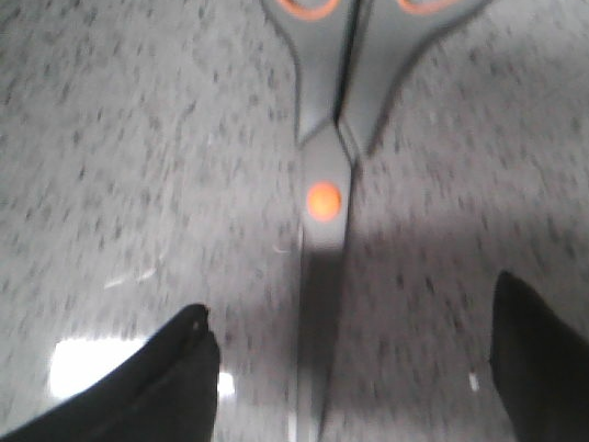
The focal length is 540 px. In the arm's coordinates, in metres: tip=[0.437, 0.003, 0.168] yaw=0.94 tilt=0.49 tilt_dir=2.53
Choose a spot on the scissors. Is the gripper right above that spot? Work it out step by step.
Scissors: at (352, 61)
Where the gripper would land: (362, 317)
Offset right in the picture ≈ -0.001 m
Offset up in the picture ≈ 0.078 m
Picture right, in the arm's axes = (cos(yaw), sin(yaw)) = (cos(0.94), sin(0.94)) = (0.590, 0.808)
Picture up, in the arm's axes = (-sin(yaw), cos(yaw)) = (-0.808, 0.590)
Move = offset right × picture right + offset up × picture up = -0.001 × (0.590, 0.808) + 0.078 × (-0.808, 0.590) = (-0.064, 0.045) m
Target = tip + move = (0.437, 0.003) + (-0.064, 0.045) = (0.373, 0.048) m
Distance to move = √((-0.064)² + 0.045²) = 0.078 m
Lined up (within 0.02 m)? 0.078 ≥ 0.02, so no
